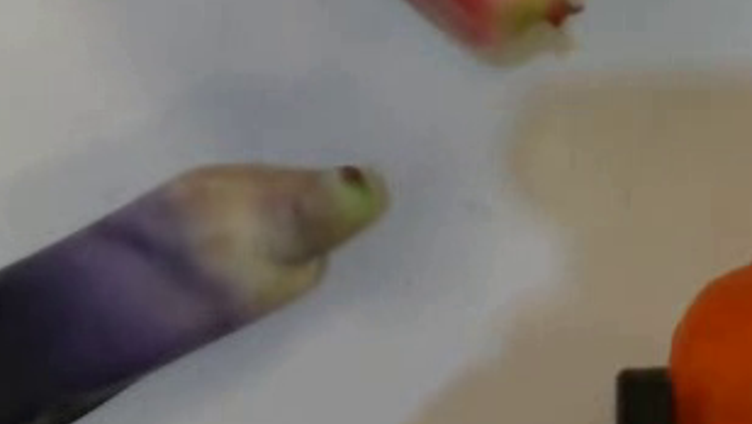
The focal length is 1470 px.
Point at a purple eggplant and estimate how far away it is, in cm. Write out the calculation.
Location: (47, 335)
Opposite edges: (22, 259), (108, 398)
Apparent size = sqrt((108 - 22)**2 + (398 - 259)**2) = 163 px
True size ~ 3.0 cm
Depth = focal length * true size / apparent size = 1470 * 3.0 / 163 = 27.1 cm
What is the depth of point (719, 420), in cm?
17.0
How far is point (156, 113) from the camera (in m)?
0.295
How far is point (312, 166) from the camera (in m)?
0.289
